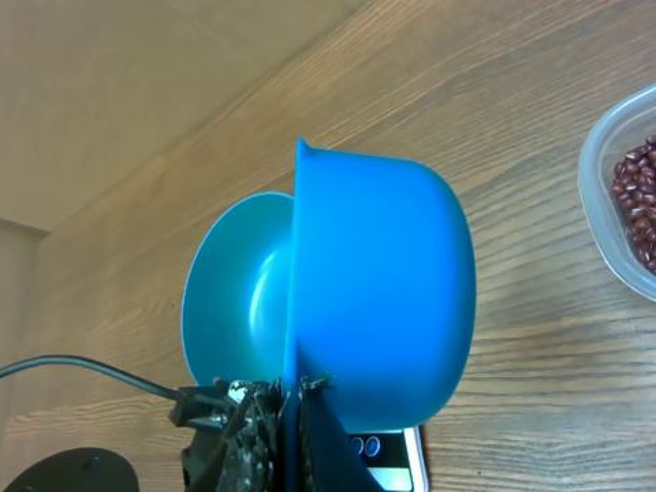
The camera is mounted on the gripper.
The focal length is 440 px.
Camera-to-spot at <178, 52> range? I need it in centimetres. Tell me briefly.
I'd say 52.2 cm.
Could you check if the spot at <652, 267> is closer to the camera than 10 cm? Reply YES or NO.
NO.
Tell me the distance between the spot at <294, 402> and the spot at <429, 275>. I need it in centimetres. Tell me briefly.
Around 4.1 cm.
From this vantage point, how far off is the spot at <509, 197>? I need it in centimetres. Tell me briefly.
33.6 cm, roughly.
In three-dimensional space, how far apart are the spot at <652, 267> and the spot at <17, 115>? I need it in centimetres. Tell me briefly.
Looks like 72.4 cm.
quick q: the spot at <429, 275> farther from cam than the spot at <253, 353>? Reply YES or NO.
NO.
camera to the spot at <294, 402> distance pls
I need it in centimetres. Tell me briefly.
About 8.2 cm.
How much distance separates the camera from the spot at <17, 115>? I need it in centimetres. Tell me briefly.
I'd estimate 58.9 cm.
